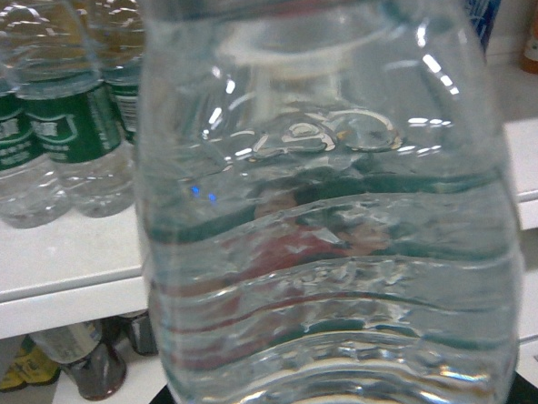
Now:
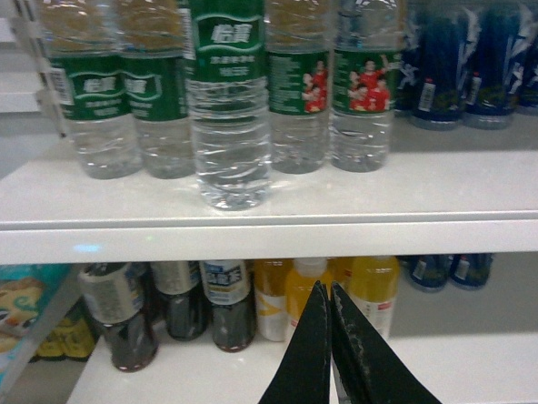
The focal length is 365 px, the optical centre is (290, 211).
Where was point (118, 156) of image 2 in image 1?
[41, 201]
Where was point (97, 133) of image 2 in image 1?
[10, 182]
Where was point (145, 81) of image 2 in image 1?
[56, 123]
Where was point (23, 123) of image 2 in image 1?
out of view
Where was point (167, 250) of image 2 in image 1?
[118, 303]
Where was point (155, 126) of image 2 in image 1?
[79, 167]
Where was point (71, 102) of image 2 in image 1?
out of view
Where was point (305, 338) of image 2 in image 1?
on the gripper
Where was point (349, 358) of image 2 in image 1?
on the gripper
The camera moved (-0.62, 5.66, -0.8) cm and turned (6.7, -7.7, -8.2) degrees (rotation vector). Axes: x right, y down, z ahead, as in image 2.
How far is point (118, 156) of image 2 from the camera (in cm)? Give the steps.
In image 1: (41, 201)
Lens distortion: small
With the camera's turn undone = (41, 201) rotated by (-6.7, 7.7, 8.2) degrees = (108, 213)
Shift in y = 213 - 156 = 57 px
Pixels from centre = 213 - 211 = 2 px
Depth = (focal length * move down - pixels from centre * move ahead) / shift = (365 * 5.66 - 2 * (-0.8)) / 57 = (2065.9 - (-1.6)) / 57 = 2067.5 / 57 = 36.3 cm
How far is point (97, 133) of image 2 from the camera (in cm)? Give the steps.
In image 1: (10, 182)
Lens distortion: small
With the camera's turn undone = (10, 182) rotated by (-6.7, 7.7, 8.2) degrees = (86, 193)
Shift in y = 193 - 133 = 60 px
Pixels from centre = 193 - 211 = -18 px
Depth = (focal length * move down - pixels from centre * move ahead) / shift = (365 * 5.66 - (-18) * (-0.8)) / 60 = (2065.9 - 14.4) / 60 = 2051.5 / 60 = 34.2 cm
